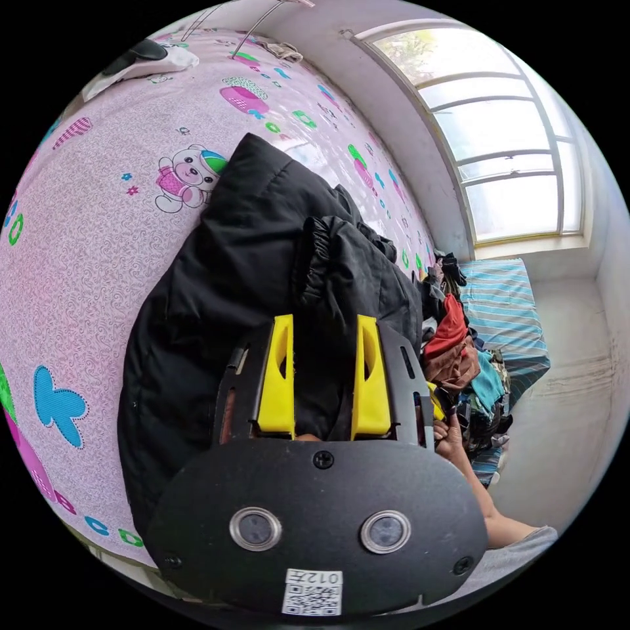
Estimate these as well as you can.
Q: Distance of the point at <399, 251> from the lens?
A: 26.3 inches.
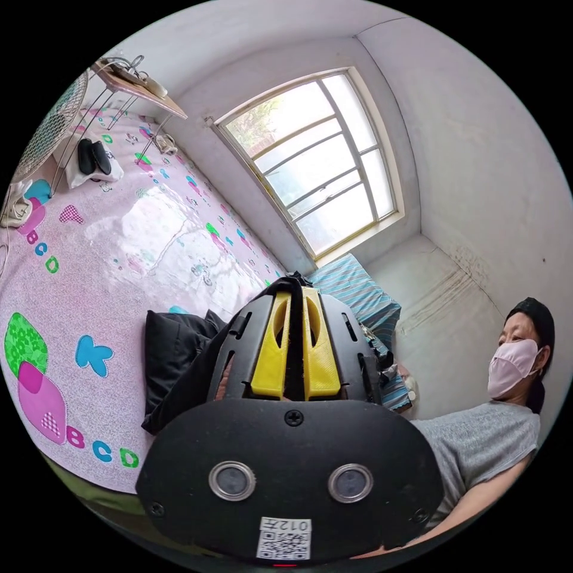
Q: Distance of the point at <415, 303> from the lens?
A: 78.7 inches.
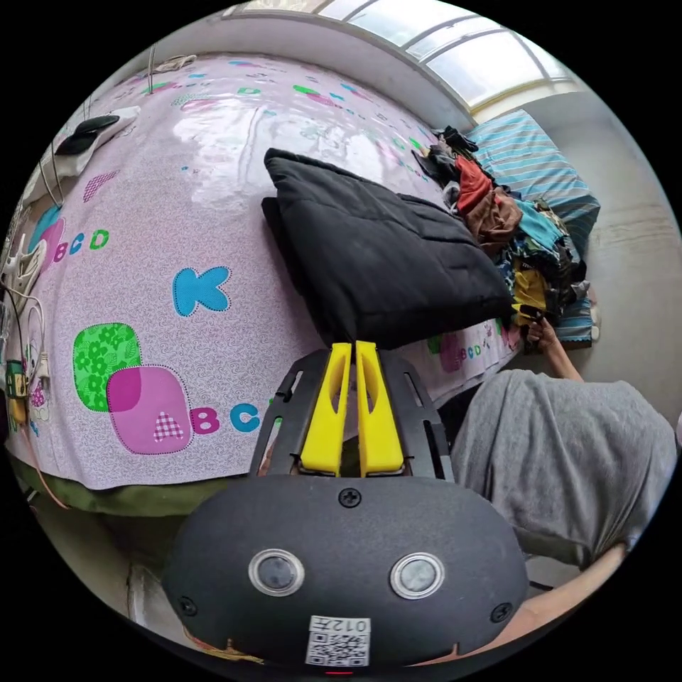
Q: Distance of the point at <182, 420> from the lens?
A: 7.6 inches.
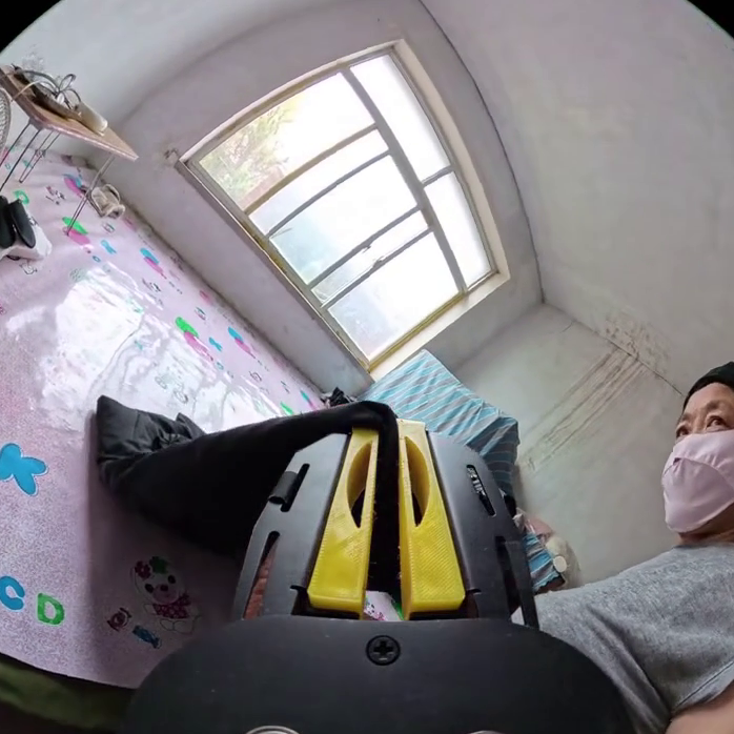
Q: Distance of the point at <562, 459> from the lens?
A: 76.3 inches.
